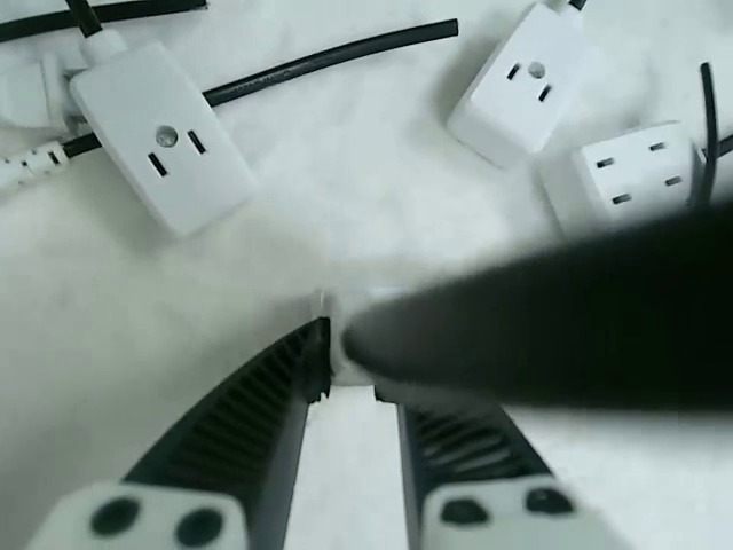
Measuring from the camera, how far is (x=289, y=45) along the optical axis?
174 mm

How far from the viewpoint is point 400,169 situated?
0.564 feet

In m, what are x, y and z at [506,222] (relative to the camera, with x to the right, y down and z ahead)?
(0.044, -0.018, 0.174)

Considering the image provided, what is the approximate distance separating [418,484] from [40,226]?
0.134m

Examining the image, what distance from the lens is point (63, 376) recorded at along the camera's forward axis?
0.145 meters

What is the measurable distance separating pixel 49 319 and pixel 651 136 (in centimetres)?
18.9

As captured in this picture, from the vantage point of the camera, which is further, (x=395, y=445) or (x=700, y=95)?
(x=700, y=95)

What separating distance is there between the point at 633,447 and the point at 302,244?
0.409 feet

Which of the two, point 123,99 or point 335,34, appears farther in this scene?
point 335,34

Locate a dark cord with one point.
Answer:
(550, 311)

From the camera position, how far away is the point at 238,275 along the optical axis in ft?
0.516

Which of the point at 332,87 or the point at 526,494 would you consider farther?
the point at 332,87

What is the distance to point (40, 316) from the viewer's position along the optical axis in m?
0.147

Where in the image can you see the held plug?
(349, 363)

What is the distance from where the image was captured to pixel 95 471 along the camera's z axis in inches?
5.57

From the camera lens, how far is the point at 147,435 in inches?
5.71

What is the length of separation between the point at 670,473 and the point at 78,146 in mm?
210

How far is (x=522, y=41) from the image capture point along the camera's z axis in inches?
6.56

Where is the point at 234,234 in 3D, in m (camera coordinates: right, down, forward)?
(-0.044, -0.013, 0.159)
